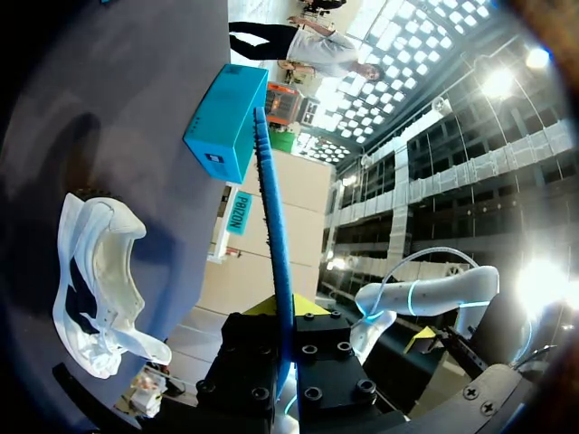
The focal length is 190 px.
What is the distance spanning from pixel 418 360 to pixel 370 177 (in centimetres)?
601.7

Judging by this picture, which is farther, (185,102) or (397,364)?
(397,364)

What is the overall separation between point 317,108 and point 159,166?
369.5 cm

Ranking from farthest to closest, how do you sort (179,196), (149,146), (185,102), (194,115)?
(179,196), (194,115), (185,102), (149,146)

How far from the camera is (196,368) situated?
5.825 ft

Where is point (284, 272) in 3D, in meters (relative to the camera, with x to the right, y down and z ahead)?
(-0.001, 0.023, 0.084)

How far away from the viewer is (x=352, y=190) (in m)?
7.169

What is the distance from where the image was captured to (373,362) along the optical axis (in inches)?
151.51

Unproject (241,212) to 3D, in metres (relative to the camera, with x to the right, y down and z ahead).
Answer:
(-0.465, -0.085, 1.865)

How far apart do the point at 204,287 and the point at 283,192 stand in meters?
1.645

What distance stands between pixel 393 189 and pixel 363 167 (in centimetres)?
199.3

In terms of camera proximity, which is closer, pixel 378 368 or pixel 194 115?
pixel 194 115

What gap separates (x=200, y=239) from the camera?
0.813m

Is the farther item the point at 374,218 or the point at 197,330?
the point at 374,218

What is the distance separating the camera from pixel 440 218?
3.687 m

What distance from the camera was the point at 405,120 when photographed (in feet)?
16.028

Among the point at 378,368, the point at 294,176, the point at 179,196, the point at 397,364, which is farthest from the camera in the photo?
the point at 378,368

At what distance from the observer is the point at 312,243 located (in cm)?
254.0

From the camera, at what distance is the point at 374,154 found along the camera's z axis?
20.264ft

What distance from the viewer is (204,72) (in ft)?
1.113

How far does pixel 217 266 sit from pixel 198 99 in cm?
202.1

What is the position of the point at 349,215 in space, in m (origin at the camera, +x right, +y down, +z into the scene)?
(2.267, -0.216, 6.774)

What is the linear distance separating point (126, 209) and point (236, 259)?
212.8 cm
